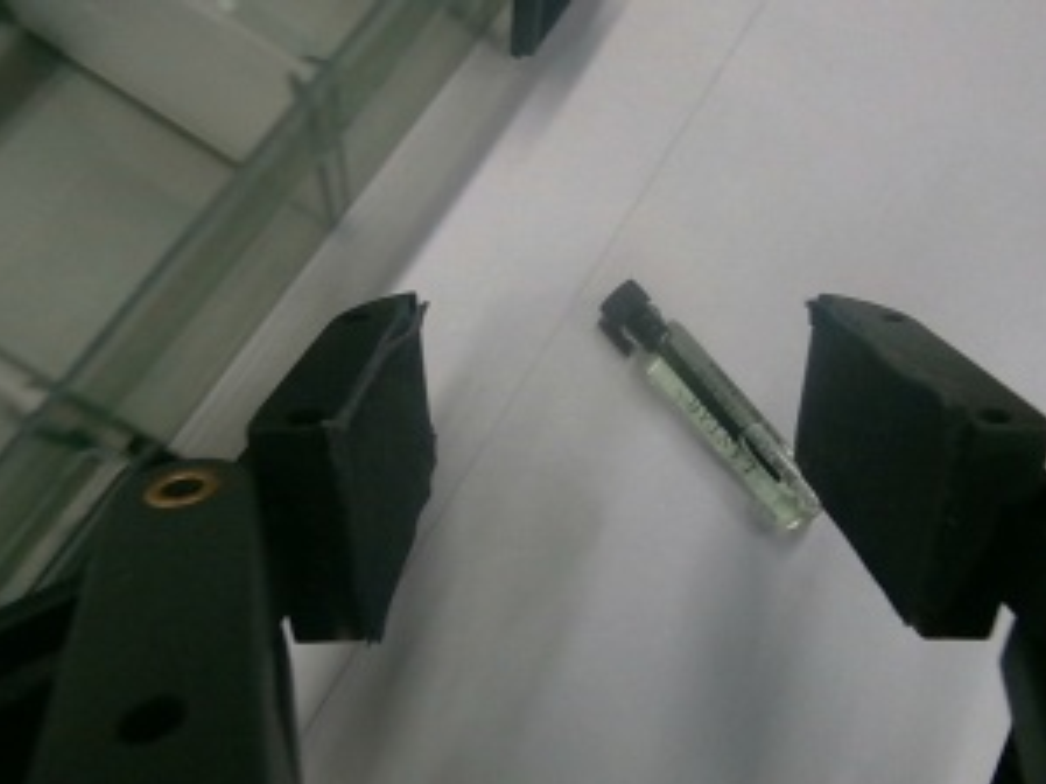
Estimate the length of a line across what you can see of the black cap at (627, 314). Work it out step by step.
Actual size ≈ 1.2 cm
Edges: (609, 296), (656, 343)
Size in the image = √((656 - 609)² + (343 - 296)²) = 66 px
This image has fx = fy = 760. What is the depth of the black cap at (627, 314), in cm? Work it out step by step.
Depth = focal length × actual size / size in the image = 760 × 1.2 / 66 = 13.8 cm
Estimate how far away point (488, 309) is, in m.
0.13
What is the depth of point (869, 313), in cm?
10.2
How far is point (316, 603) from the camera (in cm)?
8.2
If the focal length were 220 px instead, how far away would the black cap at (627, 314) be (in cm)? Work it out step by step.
Depth = focal length × actual size / size in the image = 220 × 1.2 / 66 = 4.0 cm
